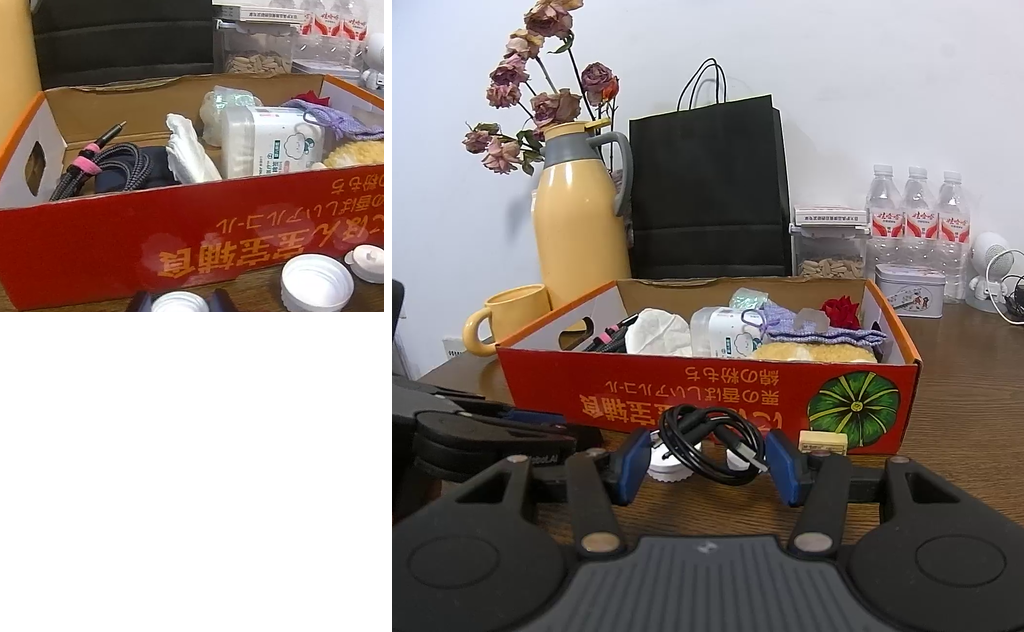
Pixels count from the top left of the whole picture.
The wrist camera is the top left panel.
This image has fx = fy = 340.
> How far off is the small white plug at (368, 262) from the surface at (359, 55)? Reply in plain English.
About 52.2 cm apart.
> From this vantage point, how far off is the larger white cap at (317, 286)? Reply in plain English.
I'd estimate 16.7 cm.
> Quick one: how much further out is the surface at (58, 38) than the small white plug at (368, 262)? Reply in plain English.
About 24.8 cm further away.
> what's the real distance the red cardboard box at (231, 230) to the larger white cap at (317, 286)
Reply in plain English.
My estimate is 5.8 cm.
